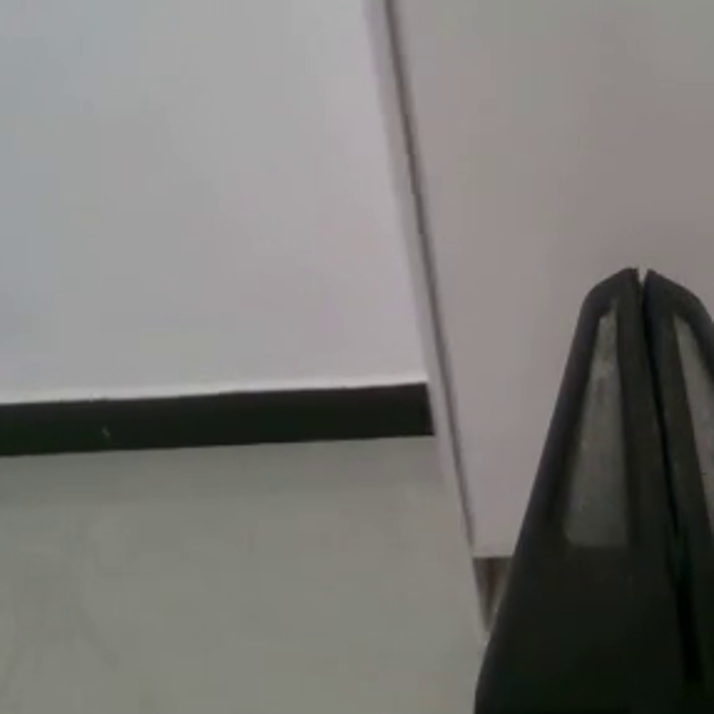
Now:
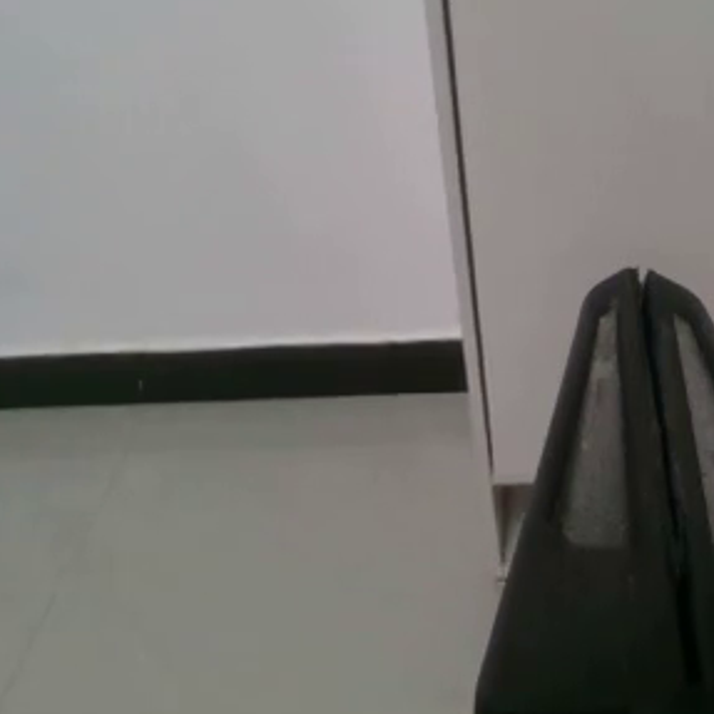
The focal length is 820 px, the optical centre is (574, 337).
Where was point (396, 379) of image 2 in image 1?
[377, 425]
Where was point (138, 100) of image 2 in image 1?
[91, 141]
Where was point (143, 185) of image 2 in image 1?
[100, 228]
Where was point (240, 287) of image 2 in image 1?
[208, 332]
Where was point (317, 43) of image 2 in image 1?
[281, 79]
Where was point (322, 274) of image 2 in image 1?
[294, 319]
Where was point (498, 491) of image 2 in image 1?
[480, 563]
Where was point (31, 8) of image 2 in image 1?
out of view
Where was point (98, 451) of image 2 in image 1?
[60, 505]
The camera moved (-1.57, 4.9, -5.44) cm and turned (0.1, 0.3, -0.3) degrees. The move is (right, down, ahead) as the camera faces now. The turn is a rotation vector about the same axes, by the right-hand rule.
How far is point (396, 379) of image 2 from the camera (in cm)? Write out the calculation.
Match in image 1: (377, 425)
Lens distortion: small
With the camera's turn undone = (377, 425) rotated by (-0.1, -0.3, 0.3) degrees = (372, 426)
Parallax in y = 426 - 379 = 47 px
Pixels from centre = 426 - 337 = 89 px
Depth = (focal length · move down - pixels from centre · move ahead) / parallax = (820 · 4.9 - 89 · (-5.44)) / 47 = (4018 - (-484.16)) / 47 = 4502.16 / 47 = 95.8 cm
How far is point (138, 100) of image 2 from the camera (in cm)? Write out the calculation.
Match in image 1: (91, 141)
Lens distortion: small
With the camera's turn undone = (91, 141) rotated by (-0.1, -0.3, 0.3) degrees = (86, 139)
Parallax in x = 86 - 138 = -52 px
Pixels from centre = 86 - 574 = -488 px
Depth = (focal length · move right - pixels from centre · move ahead) / parallax = (820 · (-1.57) - (-488) · (-5.44)) / (-52) = (-1287.4 - 2654.72) / (-52) = -3942.12 / (-52) = 75.8 cm
